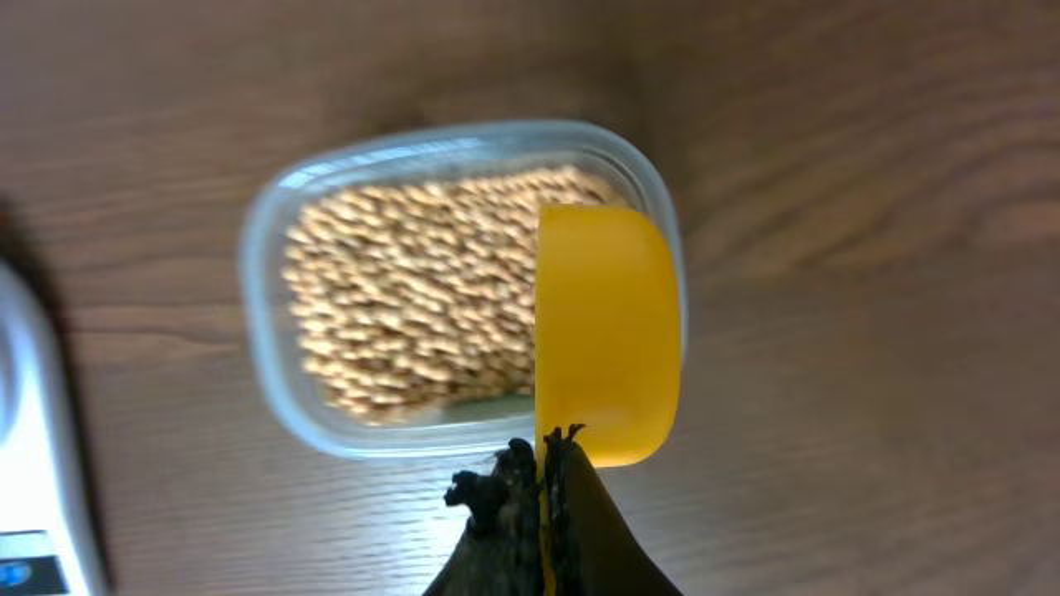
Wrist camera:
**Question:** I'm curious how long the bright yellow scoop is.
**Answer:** Somewhere around 5.8 cm.

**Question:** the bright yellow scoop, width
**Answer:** 3.2 cm wide.

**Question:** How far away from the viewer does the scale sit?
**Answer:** Somewhere near 27.6 cm.

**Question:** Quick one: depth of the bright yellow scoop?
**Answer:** 11.4 cm from the camera.

